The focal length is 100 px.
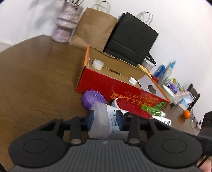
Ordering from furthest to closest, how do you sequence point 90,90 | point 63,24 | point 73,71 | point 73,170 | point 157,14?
point 157,14 → point 63,24 → point 73,71 → point 90,90 → point 73,170

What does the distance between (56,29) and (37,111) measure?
20.04 inches

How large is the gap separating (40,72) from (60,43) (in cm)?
32.0

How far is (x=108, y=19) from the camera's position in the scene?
18.98 inches

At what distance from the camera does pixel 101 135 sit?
129 mm

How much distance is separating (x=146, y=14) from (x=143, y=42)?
24.1 cm

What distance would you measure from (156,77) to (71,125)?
33.29 inches

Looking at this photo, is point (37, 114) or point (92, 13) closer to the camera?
point (37, 114)

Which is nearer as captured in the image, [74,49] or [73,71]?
[73,71]

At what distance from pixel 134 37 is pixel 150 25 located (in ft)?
0.75

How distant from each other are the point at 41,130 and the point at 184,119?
0.73 meters

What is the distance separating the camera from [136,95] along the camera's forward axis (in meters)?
0.27

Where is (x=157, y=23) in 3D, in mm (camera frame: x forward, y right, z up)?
(544, 393, 485)

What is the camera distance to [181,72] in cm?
81.2

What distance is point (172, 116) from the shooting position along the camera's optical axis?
408 mm

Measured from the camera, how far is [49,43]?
0.41m

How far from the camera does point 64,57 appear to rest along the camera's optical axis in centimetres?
36.2

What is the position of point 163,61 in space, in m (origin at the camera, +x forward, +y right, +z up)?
(0.739, 0.516, 0.232)

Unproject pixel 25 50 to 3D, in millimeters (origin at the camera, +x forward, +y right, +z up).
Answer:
(266, -305, 143)

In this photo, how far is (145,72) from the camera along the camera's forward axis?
0.50 m

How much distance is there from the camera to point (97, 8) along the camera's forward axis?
475 mm

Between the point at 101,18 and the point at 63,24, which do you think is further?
the point at 101,18

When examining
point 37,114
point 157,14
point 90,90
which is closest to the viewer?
point 37,114
